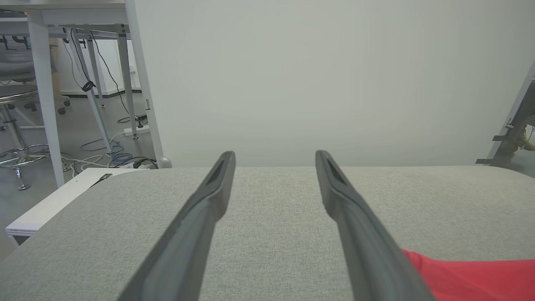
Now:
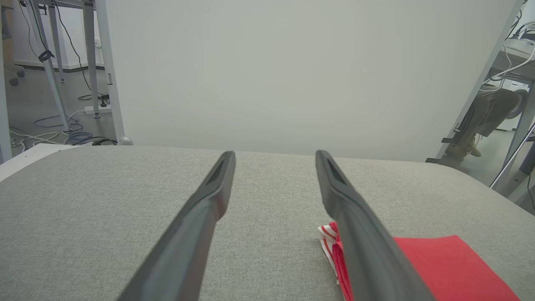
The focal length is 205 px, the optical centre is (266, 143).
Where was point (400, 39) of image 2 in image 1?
[437, 35]
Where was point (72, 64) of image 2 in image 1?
[110, 90]
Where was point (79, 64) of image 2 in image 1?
[116, 89]
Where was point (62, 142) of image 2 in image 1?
[106, 164]
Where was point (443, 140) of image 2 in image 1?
[494, 138]
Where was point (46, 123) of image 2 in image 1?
[91, 147]
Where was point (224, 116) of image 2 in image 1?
[256, 131]
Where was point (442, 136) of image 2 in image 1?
[492, 133]
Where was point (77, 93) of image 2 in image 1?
[116, 116]
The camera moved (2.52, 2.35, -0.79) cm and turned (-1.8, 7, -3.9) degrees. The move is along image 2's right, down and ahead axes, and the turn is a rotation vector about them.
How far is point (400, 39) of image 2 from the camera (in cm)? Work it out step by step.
Match in image 1: (437, 35)
Lens distortion: too large to triangulate
Estimated depth ≈ 59.5 cm
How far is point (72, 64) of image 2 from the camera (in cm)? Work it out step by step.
Match in image 1: (110, 90)
Lens distortion: too large to triangulate
Estimated depth ≈ 223.5 cm
